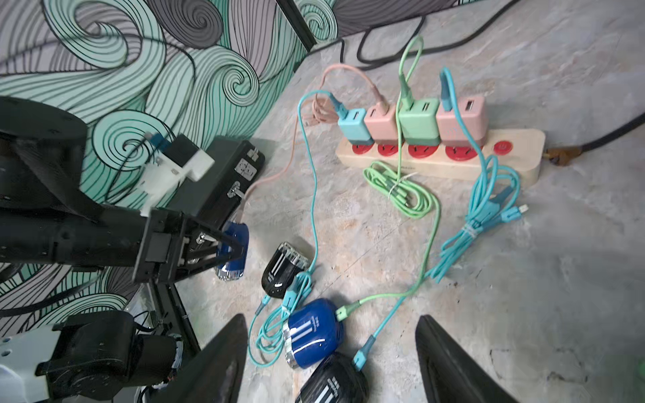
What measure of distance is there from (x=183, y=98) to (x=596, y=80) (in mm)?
729

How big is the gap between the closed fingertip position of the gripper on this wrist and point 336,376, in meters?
0.162

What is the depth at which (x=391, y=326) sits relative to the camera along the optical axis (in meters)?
0.234

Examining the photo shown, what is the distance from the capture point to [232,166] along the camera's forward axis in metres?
0.475

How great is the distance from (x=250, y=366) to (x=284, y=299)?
0.331 ft

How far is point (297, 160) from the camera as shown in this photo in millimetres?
466

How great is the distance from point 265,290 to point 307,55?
664mm

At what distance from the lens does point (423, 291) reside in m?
0.234

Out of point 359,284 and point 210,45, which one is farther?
point 210,45

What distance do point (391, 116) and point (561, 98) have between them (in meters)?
0.184

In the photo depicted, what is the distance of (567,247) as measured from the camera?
0.192 m

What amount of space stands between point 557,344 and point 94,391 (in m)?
0.499

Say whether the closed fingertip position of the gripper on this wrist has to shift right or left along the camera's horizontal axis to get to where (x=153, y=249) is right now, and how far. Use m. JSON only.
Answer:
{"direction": "left", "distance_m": 0.168}

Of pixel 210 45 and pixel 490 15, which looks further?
pixel 210 45

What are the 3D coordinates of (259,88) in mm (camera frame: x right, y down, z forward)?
(-207, -312, 681)

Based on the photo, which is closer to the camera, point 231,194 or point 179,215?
point 179,215

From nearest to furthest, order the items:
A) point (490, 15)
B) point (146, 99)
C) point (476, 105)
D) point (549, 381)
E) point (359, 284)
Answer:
1. point (549, 381)
2. point (476, 105)
3. point (359, 284)
4. point (490, 15)
5. point (146, 99)

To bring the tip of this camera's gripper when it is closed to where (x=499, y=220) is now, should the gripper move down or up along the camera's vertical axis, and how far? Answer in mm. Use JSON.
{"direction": "up", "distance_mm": 32}

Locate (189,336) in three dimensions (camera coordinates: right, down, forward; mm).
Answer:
(-245, 224, 397)

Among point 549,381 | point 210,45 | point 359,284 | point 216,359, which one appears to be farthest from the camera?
point 210,45

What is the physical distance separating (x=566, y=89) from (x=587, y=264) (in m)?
0.185

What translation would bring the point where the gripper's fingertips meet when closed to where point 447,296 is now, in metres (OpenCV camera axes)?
(0.116, 0.038, 0.127)

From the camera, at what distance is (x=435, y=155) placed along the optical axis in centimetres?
26.7

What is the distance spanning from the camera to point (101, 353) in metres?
0.281

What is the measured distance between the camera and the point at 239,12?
0.600 meters

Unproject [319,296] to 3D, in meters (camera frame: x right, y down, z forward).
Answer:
(-0.011, 0.118, 0.295)

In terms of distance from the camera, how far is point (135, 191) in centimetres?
53.8
